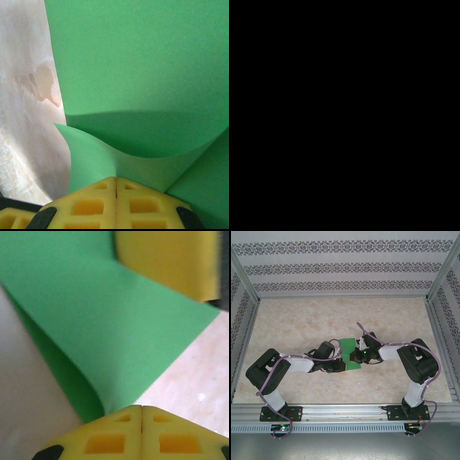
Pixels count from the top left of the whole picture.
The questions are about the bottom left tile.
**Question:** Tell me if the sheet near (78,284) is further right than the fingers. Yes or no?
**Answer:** no

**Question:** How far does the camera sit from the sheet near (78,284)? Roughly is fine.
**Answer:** 8 cm

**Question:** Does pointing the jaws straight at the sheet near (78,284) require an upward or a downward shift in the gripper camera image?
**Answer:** up

